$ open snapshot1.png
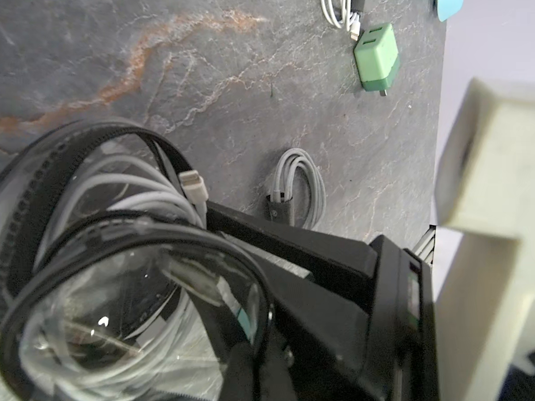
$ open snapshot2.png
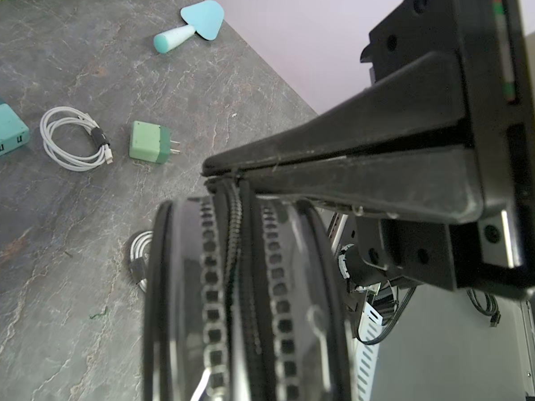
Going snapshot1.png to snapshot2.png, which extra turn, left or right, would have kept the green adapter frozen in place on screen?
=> left
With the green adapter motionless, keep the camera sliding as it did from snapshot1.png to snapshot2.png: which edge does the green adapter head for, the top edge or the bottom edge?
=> the bottom edge
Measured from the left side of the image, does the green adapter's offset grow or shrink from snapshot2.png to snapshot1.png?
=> grow
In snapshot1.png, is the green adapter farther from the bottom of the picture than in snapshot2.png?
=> yes
